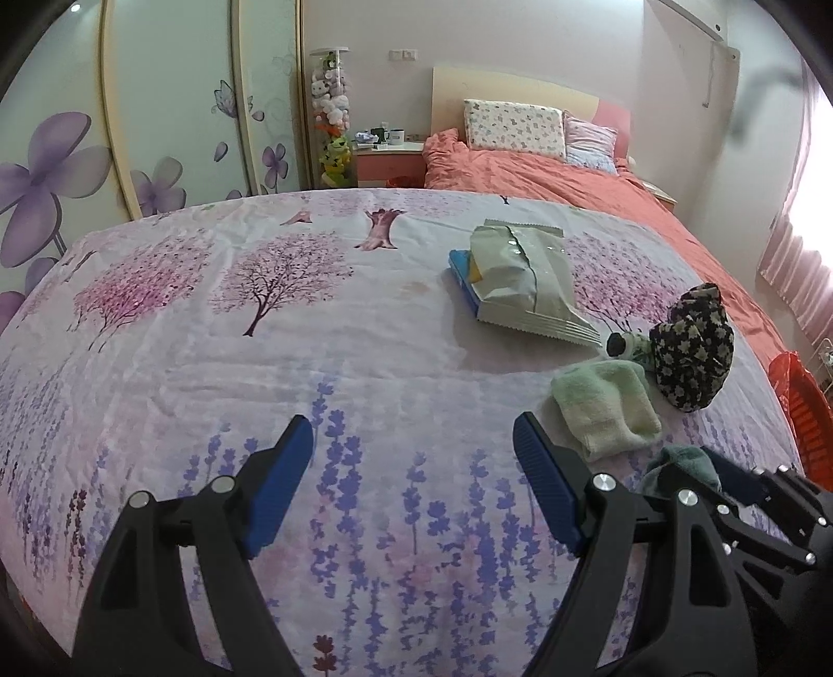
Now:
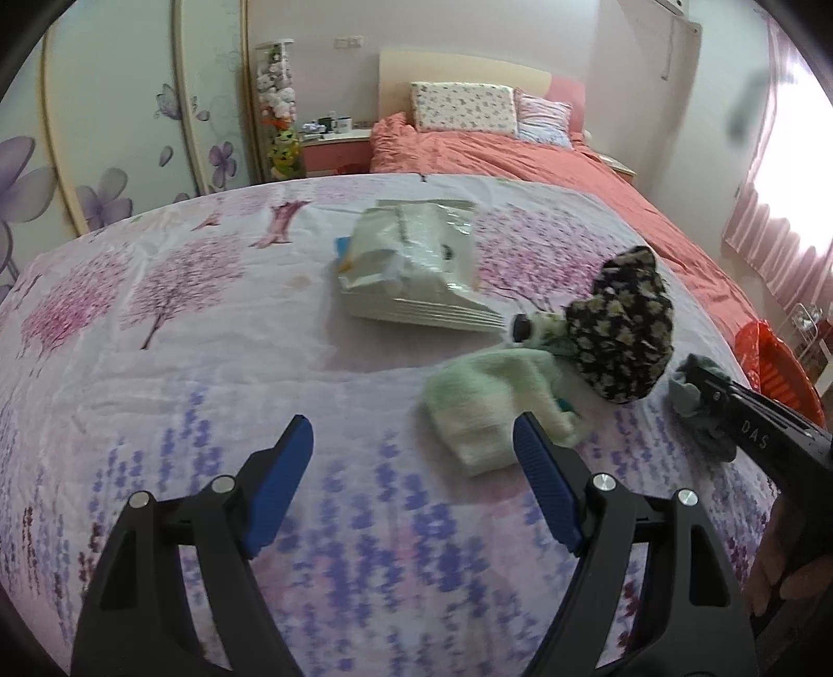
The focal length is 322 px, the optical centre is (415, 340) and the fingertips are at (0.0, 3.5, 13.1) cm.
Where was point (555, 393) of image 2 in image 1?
[649, 397]
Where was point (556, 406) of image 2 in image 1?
[651, 407]
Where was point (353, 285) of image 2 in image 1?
[489, 295]
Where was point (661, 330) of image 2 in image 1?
[725, 351]
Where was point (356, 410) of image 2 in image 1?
[494, 406]
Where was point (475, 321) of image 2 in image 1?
[581, 336]
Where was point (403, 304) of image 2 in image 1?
[530, 316]
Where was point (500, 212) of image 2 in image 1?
[579, 240]
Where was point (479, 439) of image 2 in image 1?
[601, 430]
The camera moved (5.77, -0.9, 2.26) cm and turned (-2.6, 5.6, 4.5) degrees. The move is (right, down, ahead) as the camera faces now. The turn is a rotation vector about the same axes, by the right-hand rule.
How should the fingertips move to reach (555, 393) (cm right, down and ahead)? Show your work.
In image 1: (649, 397)
Lens distortion: too large to triangulate
Estimated depth ~ 15.1 cm
Right of the camera ~ 7.1 cm
Down from the camera ~ 2.7 cm
From the fingertips = (right, down, depth) - fingertips = (7.1, 2.7, 15.1) - (0.0, 3.5, 13.1) = (7.1, -0.8, 2.0) cm
Between the fingers? no
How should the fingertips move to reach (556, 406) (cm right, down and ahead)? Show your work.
In image 1: (651, 407)
Lens distortion: too large to triangulate
Estimated depth ~ 13.4 cm
Right of the camera ~ 6.4 cm
Down from the camera ~ 3.0 cm
From the fingertips = (right, down, depth) - fingertips = (6.4, 3.0, 13.4) - (0.0, 3.5, 13.1) = (6.4, -0.5, 0.3) cm
Between the fingers? no
